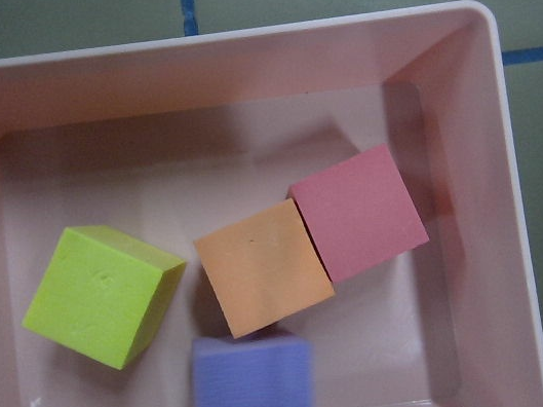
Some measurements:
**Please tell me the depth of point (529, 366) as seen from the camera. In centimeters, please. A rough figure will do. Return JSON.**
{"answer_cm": 24}

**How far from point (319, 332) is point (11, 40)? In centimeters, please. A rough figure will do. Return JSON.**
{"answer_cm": 30}

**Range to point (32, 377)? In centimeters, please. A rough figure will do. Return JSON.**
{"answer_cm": 33}

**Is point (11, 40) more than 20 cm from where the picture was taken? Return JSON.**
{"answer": true}

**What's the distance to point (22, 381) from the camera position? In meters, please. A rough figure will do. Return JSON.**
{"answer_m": 0.33}

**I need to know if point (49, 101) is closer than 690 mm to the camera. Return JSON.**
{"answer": true}

